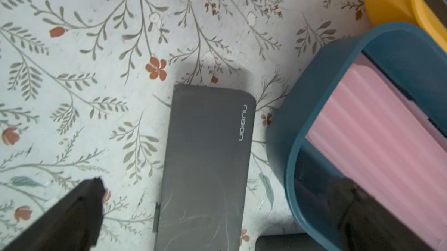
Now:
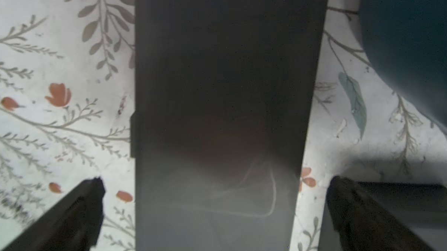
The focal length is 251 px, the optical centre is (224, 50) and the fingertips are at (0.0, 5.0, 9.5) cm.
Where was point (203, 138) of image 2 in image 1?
[190, 217]
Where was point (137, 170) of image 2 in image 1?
[156, 240]
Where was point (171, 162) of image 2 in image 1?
[176, 233]
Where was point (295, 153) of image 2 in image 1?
[238, 221]
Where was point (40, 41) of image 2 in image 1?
[98, 163]
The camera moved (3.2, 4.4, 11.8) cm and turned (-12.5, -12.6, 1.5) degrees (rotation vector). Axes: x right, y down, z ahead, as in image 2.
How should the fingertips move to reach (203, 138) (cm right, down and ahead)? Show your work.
In image 1: (190, 217)
Lens distortion: small
Corrected for the turn = (190, 217) rotated by (12.5, 12.6, -1.5) degrees = (250, 147)
Disparity in x = 250 - 203 = 47 px
Pixels from centre = 250 - 224 = 26 px
Depth = (focal length * move right - pixels from centre * move ahead) / disparity = (251 * 3.2 - 26 * 11.8) / 47 = (803.2 - 306.8) / 47 = 496.4 / 47 = 10.6 cm
Right of the camera ≈ -0.9 cm
Down from the camera ≈ 3.5 cm
From the fingertips = (right, down, depth) - fingertips = (-0.9, 3.5, 10.6) - (0.0, 5.0, 9.5) = (-0.9, -1.5, 1.1) cm
Would the fingertips close on that exact spot? no
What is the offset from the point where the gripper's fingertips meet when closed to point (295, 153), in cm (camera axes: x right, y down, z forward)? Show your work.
In image 1: (238, 221)
Lens distortion: small
Corrected for the turn = (238, 221) rotated by (12.5, 12.6, -1.5) degrees = (294, 154)
Disparity in x = 294 - 295 = -1 px, too small to triangulate
Depth ≈ 11.3 cm
Right of the camera ≈ 3.3 cm
Down from the camera ≈ 4.4 cm
From the fingertips = (right, down, depth) - fingertips = (3.3, 4.4, 11.3) - (0.0, 5.0, 9.5) = (3.3, -0.6, 1.8) cm
Would the fingertips close on that exact spot? no
